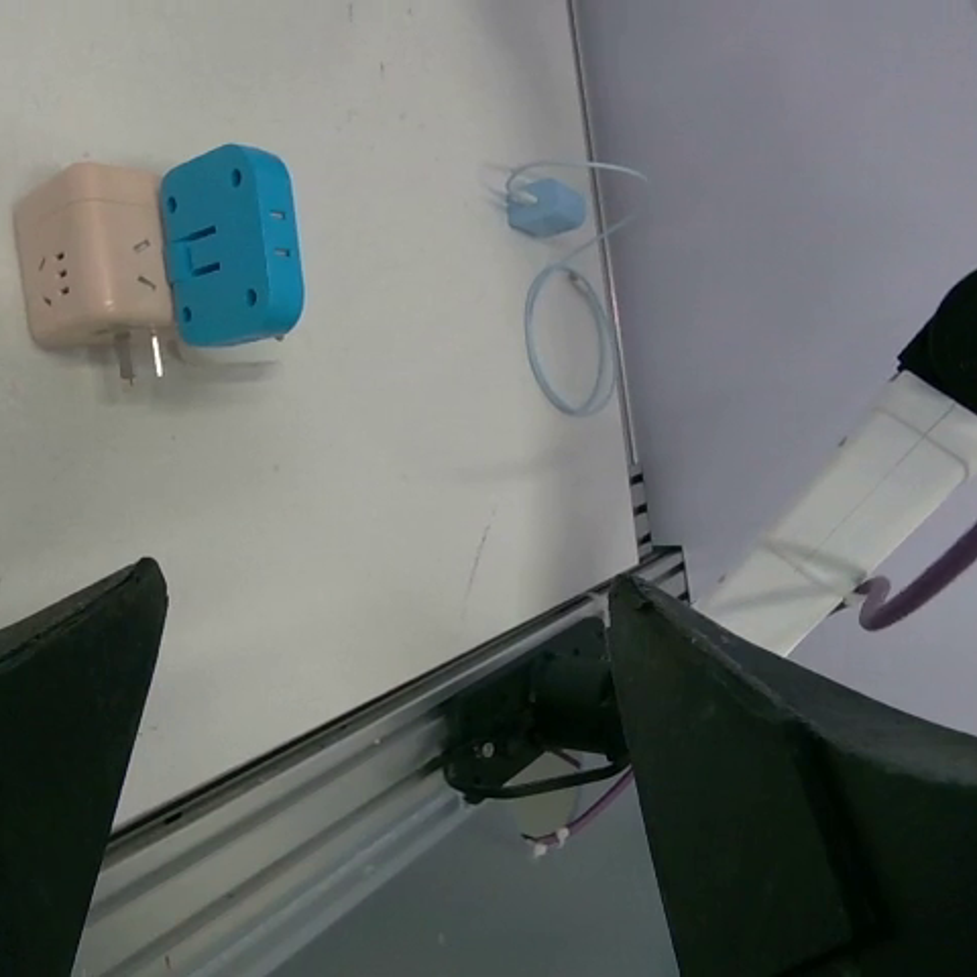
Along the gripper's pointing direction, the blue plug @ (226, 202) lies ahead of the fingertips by 0.167 meters.
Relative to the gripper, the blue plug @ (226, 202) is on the left.
